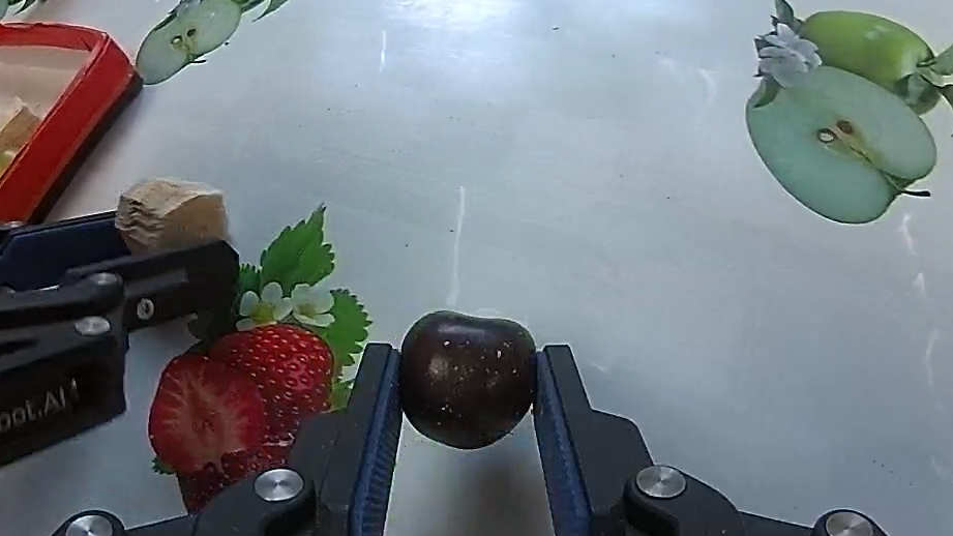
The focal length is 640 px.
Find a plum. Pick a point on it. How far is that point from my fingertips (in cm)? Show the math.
Where the fingertips would meet: pixel (468, 374), depth ≈ 12.9 cm
Plum: pixel (466, 371), depth ≈ 11.4 cm
Ahead = object depth − fingertip depth = 11.4 − 12.9 = -1.5 cm
Right of the fingertips ≈ 0.0 cm
Down from the fingertips ≈ -0.5 cm
Distance = √(ahead² + right² + down²) = √((-1.5)² + 0.0² + (-0.5)²) = 1.6 cm
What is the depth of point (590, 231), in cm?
16.1
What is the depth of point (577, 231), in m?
0.16
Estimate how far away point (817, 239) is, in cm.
14.3
